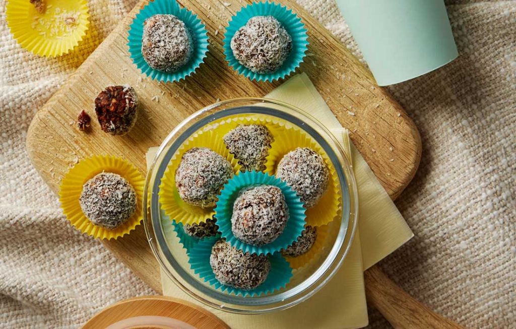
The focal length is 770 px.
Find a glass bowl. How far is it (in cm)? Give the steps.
Position in the image: (300, 276)
Endpoints: (145, 188), (352, 236)
Size in pixels = sqrt((352 - 145)^2 + (236 - 188)^2) = 212 px
True size: about 12.3 cm
Distance from the camera = focal length * true size / size in pixels = 770 * 12.3 / 212 = 44.7 cm
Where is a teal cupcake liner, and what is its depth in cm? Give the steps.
Position in the image: (209, 277)
Endpoints: (188, 260), (288, 282)
Size in pixels = sqrt((288 - 188)^2 + (282 - 260)^2) = 102 px
True size: about 6.0 cm
Distance from the camera = focal length * true size / size in pixels = 770 * 6.0 / 102 = 45.3 cm
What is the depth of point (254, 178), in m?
0.427
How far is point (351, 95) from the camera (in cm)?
47.2
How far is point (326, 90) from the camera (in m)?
0.473
